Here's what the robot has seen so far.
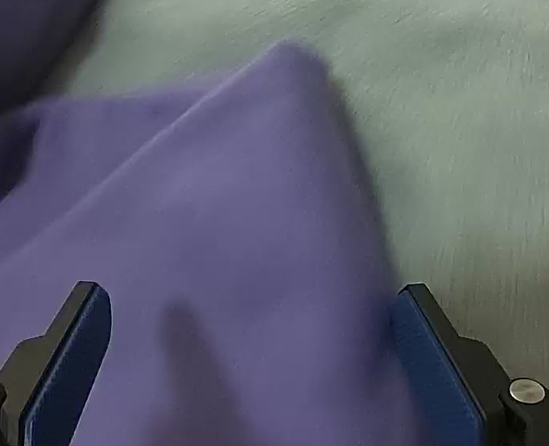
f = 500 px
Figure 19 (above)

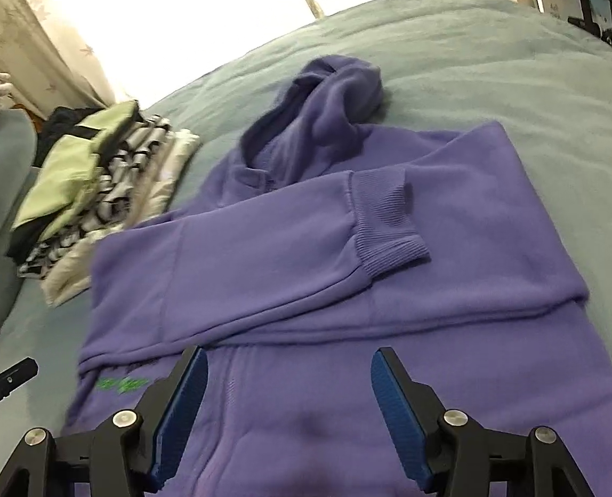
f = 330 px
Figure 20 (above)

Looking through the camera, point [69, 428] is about 26 centimeters away.
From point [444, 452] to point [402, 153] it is 31 centimeters.
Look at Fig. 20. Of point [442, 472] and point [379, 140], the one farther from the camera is point [379, 140].
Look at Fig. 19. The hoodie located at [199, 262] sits 15 centimeters from the camera.
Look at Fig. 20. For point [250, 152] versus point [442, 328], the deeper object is point [250, 152].
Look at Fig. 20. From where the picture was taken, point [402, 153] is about 33 centimeters away.
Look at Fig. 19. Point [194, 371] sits 14 centimeters from the camera.
